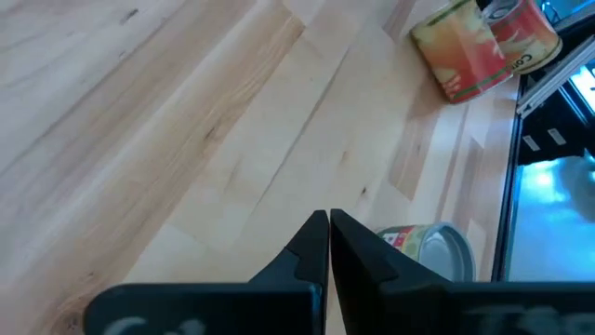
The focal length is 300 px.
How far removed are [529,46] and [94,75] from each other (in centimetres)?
51.8

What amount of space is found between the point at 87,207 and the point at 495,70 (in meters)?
0.383

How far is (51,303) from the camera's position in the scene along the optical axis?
0.145 m

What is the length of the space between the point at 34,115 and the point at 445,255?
0.275 m

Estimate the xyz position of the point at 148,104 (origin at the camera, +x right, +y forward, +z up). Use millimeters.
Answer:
(-95, 187, 41)

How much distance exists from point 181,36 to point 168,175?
3.88 inches

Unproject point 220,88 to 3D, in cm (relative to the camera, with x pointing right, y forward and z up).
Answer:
(-5.7, 21.5, 5.8)

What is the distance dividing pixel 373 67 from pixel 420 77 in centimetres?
7.5

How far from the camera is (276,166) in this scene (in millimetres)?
225

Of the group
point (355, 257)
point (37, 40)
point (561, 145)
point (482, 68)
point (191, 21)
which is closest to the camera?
point (355, 257)

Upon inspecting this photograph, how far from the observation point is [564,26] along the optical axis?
0.449m

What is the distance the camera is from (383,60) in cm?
31.6

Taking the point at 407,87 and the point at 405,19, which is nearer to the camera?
the point at 407,87

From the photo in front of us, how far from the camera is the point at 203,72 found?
21.0 centimetres

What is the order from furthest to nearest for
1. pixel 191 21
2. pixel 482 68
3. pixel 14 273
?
pixel 482 68, pixel 191 21, pixel 14 273

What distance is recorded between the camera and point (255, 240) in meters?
0.204

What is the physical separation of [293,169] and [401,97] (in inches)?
6.33

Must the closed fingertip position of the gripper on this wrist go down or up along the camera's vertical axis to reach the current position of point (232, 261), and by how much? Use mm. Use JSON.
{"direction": "down", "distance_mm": 40}

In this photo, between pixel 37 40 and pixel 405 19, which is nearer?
pixel 37 40

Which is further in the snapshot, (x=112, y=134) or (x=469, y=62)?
(x=469, y=62)

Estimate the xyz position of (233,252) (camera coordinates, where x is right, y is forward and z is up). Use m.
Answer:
(-0.043, 0.195, -0.053)

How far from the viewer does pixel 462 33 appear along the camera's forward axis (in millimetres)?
310

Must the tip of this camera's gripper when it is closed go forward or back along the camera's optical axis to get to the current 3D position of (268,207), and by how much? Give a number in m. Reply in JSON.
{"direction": "forward", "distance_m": 0.105}

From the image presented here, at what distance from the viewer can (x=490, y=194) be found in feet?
1.207

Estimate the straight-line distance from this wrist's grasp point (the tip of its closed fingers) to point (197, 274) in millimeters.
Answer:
111

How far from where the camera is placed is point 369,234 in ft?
0.272

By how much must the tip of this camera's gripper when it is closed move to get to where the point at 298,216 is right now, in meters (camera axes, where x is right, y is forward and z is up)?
(-0.011, 0.116, -0.015)
